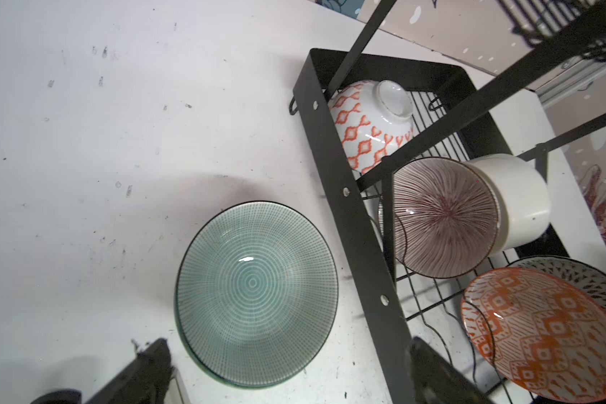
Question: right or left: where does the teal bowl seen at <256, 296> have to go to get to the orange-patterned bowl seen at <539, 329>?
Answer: right

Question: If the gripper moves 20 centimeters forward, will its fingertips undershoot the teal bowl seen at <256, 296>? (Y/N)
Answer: N

